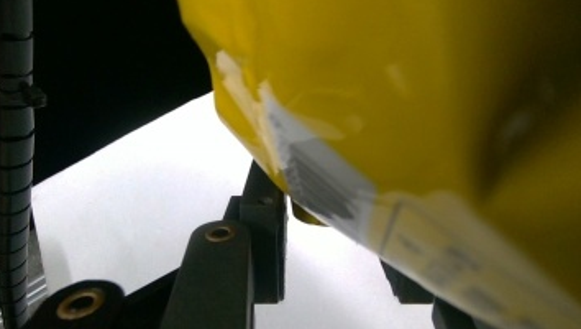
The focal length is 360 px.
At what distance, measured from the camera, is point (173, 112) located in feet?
1.28

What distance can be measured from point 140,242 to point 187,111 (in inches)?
6.33

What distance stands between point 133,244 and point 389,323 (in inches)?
7.66

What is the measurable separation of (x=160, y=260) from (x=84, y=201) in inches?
4.50

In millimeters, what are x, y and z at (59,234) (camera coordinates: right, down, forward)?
(-193, 58, 302)

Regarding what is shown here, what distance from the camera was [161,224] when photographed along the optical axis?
0.28 metres

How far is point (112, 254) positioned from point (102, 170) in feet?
0.35

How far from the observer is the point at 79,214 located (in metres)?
0.31

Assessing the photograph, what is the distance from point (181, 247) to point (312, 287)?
0.10 meters

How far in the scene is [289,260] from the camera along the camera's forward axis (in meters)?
0.24

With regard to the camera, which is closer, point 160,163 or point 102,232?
point 102,232

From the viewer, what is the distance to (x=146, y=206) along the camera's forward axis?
0.991 feet

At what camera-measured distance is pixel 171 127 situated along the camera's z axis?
372 millimetres

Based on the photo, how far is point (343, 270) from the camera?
0.735 feet

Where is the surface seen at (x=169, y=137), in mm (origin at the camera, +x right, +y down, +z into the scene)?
(-121, -27, 361)

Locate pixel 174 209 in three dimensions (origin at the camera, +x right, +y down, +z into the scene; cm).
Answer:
(-9.4, 3.7, 29.2)

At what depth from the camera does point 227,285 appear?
0.208 ft

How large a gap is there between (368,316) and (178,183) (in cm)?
19.3

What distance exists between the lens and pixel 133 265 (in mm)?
264
